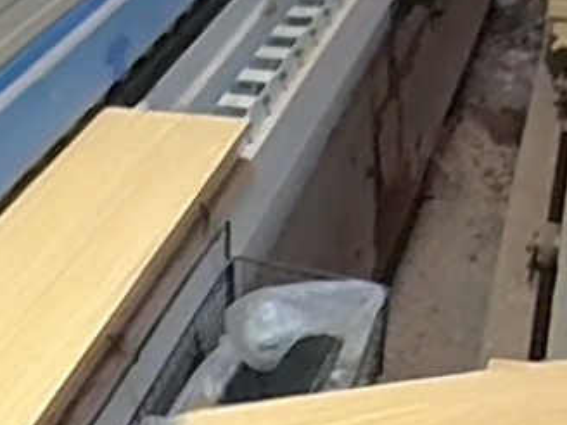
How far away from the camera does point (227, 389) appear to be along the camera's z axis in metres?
0.754

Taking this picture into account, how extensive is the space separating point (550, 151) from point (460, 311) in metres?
0.743

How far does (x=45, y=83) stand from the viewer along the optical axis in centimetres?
75.3

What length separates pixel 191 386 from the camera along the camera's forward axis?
0.723 m

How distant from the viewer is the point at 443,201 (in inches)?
92.66

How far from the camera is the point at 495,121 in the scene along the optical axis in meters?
2.776

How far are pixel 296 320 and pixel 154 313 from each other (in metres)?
0.113

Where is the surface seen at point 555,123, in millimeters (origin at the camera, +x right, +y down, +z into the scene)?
(391, -127, 1423)

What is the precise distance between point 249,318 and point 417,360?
132.0cm

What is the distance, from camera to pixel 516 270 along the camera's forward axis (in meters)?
1.122

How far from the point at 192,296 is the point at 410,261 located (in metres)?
1.475

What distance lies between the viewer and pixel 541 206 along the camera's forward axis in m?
1.168

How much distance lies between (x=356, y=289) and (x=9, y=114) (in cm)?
26.9

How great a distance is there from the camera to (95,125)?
0.832 metres

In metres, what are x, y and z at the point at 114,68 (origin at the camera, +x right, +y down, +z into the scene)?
(-0.135, -0.116, 0.856)

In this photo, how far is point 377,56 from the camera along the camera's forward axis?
1680 mm

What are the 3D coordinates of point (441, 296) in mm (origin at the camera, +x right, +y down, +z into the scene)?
(336, 177, 2092)
